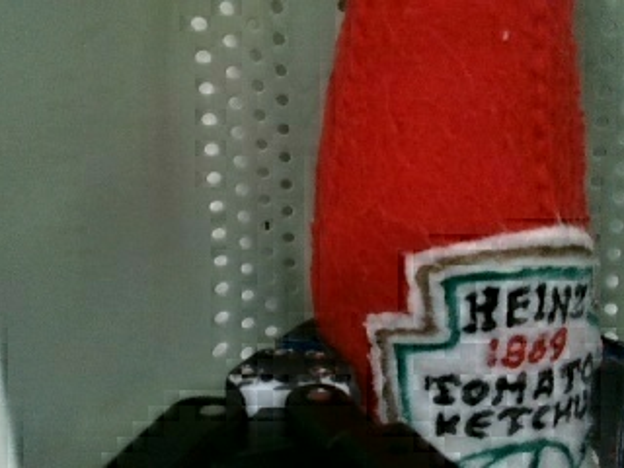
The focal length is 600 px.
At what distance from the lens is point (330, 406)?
0.11 meters

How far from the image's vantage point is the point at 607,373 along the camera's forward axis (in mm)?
129

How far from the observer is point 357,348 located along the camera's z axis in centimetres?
12.2

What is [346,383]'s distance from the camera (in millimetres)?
119

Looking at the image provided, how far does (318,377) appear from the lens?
118mm
